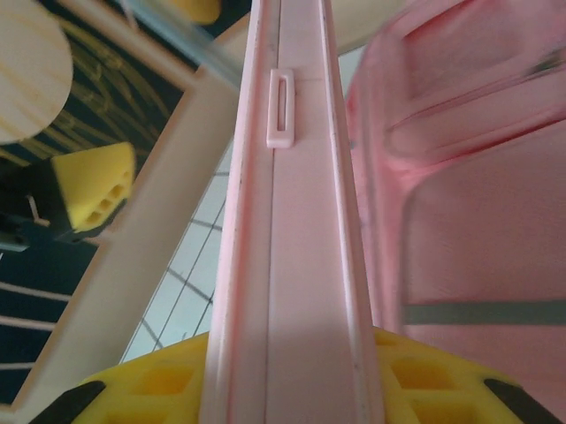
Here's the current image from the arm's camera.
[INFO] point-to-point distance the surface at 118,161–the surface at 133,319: 0.514 metres
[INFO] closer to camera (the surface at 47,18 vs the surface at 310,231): The surface at 310,231
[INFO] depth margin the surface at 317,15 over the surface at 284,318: 0.045 metres
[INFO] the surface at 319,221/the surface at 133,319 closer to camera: The surface at 319,221
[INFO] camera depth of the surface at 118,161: 0.232 metres
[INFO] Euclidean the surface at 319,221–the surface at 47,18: 0.724 metres
